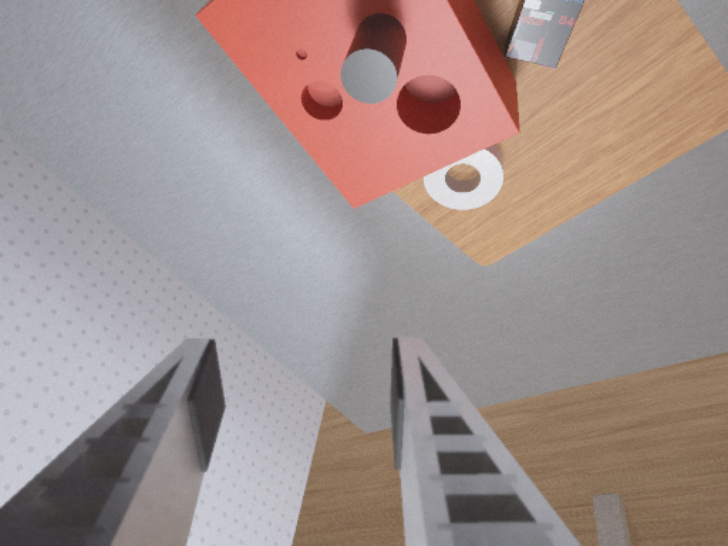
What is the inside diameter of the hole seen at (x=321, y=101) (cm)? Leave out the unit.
3.1

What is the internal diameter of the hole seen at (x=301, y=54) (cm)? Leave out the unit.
0.8

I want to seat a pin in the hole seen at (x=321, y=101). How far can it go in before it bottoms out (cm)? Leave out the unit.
2.1

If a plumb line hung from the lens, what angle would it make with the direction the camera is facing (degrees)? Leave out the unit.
46

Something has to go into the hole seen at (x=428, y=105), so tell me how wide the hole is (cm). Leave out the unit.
4.6

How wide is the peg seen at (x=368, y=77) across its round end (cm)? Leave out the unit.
3.4

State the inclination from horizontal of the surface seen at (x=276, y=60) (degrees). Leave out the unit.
0

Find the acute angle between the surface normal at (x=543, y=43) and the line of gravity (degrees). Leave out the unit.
0

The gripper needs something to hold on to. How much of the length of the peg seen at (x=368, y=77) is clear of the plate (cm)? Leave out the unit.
5.4

